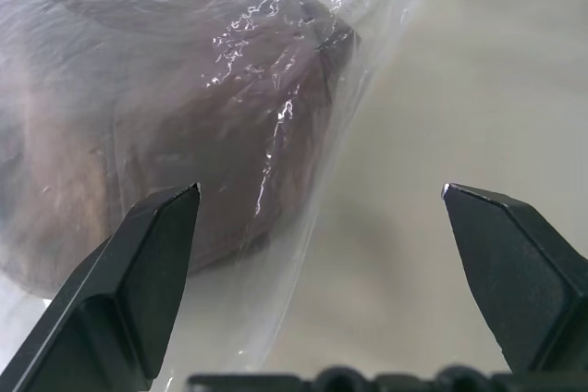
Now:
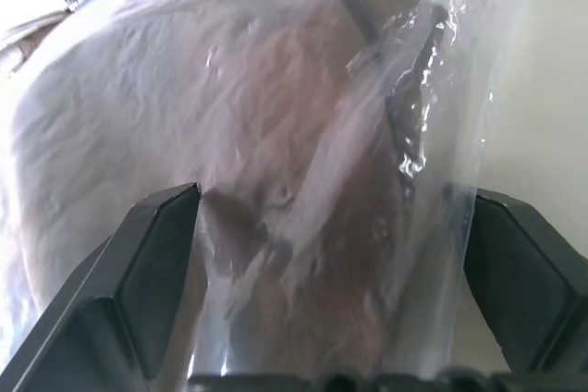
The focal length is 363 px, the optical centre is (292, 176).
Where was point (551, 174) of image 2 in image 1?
[375, 123]
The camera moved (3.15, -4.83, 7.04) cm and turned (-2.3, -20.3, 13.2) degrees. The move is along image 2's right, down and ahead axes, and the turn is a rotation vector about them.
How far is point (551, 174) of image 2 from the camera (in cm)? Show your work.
Same point in image 1: (375, 123)
Lens distortion: small
Corrected for the turn = (375, 123) rotated by (2.3, 20.3, -13.2) degrees = (510, 61)
Shift in y = 61 − 174 = -113 px
Pixels from centre = 61 − 176 = -115 px
Depth = (focal length × move down − pixels from centre × move ahead) ÷ shift = (363 × (-4.83) − (-115) × 7.04) ÷ (-113) = (-1753.29 − (-809.6)) ÷ (-113) = -943.69 ÷ (-113) = 8.4 cm
